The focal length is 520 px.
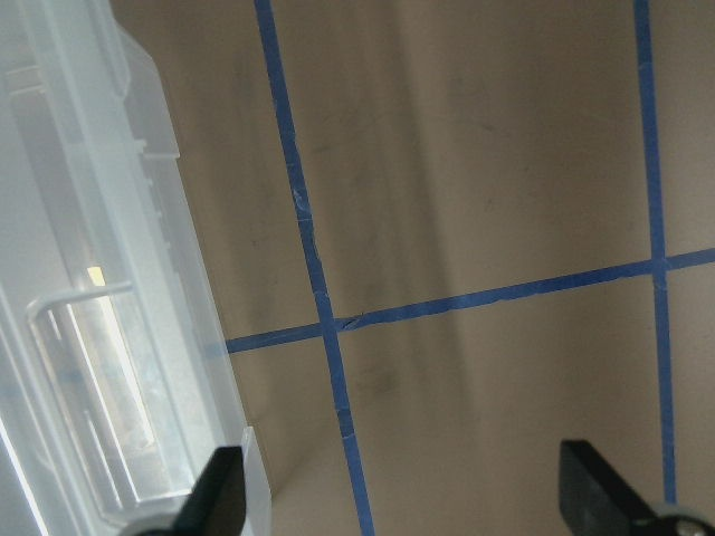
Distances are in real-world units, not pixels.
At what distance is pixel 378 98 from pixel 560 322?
0.201m

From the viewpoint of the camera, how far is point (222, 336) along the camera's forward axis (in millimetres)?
357

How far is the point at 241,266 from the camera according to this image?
0.349 m

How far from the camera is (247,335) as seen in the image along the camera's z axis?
1.176ft

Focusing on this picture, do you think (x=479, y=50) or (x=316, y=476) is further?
(x=316, y=476)

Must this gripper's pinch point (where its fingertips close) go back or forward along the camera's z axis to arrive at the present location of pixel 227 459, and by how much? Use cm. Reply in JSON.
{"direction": "back", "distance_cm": 2.4}

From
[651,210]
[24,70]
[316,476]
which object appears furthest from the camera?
[316,476]

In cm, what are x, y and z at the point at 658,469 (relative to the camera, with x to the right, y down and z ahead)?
(22.8, 15.9, 39.8)

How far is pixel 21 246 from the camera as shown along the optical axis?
12.91 inches

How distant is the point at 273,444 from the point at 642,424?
0.278 m

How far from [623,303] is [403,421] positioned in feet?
0.590

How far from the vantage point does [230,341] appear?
358 millimetres

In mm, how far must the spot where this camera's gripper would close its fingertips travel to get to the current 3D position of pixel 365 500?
258

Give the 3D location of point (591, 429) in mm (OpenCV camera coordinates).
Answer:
(171, 124, 388)

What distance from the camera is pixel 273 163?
0.337 metres

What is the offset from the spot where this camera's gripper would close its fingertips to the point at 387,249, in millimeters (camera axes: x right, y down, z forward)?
(5, -70, 193)

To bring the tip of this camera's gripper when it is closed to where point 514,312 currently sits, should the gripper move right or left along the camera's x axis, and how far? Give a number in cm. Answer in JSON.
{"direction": "right", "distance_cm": 9.6}

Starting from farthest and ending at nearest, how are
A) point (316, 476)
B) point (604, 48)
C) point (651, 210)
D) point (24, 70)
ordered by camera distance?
point (316, 476), point (651, 210), point (604, 48), point (24, 70)

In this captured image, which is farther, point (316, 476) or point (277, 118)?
point (316, 476)

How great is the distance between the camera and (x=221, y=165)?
335 mm

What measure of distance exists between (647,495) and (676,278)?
174 millimetres

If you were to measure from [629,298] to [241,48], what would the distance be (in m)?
0.314

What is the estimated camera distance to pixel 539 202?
0.352 metres

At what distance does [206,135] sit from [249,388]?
17.5 cm

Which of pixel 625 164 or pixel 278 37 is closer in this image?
pixel 278 37

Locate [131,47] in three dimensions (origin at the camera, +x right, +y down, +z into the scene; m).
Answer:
(-0.144, -0.134, 0.318)

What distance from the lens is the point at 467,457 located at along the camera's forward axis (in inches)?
15.23
